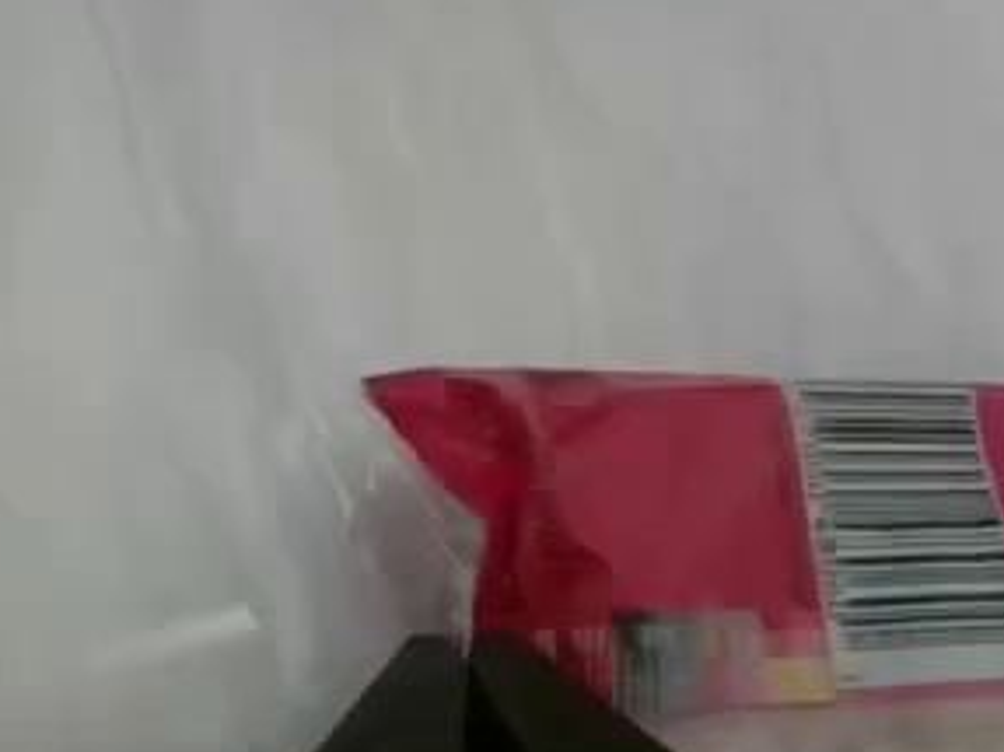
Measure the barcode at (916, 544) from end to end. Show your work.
Real span ≈ 3.5 cm
Opposite edges: (889, 385), (940, 681)
Span in the image = √((940 - 889)² + (681 - 385)²) = 300 px
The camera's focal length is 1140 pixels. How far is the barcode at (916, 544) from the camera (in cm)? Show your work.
Depth = focal length × real span / span in the image = 1140 × 3.5 / 300 = 13.3 cm
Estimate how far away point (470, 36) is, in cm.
16.1
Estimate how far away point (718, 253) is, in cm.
15.7
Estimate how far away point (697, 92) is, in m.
0.17
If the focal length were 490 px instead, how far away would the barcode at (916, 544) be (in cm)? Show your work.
Depth = focal length × real span / span in the image = 490 × 3.5 / 300 = 5.7 cm
